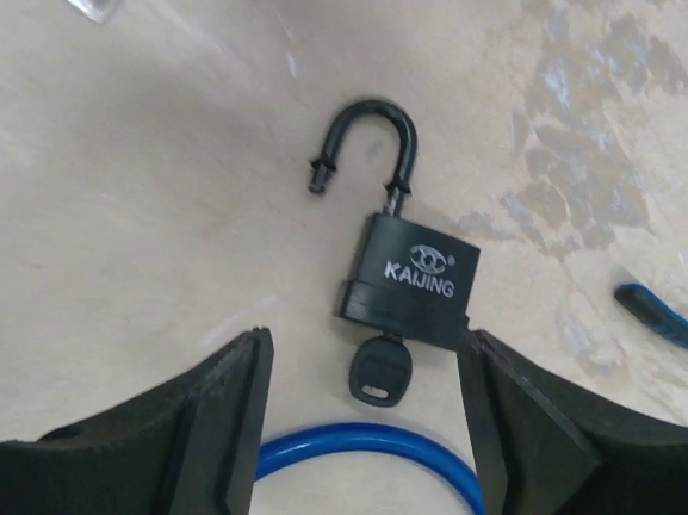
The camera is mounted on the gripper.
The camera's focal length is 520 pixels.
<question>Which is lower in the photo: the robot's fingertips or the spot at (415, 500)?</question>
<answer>the spot at (415, 500)</answer>
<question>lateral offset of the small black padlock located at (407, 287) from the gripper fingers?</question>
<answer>1.7 cm to the right</answer>
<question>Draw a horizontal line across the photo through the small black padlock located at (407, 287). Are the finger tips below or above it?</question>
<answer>below</answer>
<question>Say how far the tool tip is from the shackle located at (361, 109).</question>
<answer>about 13.0 cm</answer>
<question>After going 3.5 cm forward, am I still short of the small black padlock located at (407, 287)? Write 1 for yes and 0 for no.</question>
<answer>1</answer>
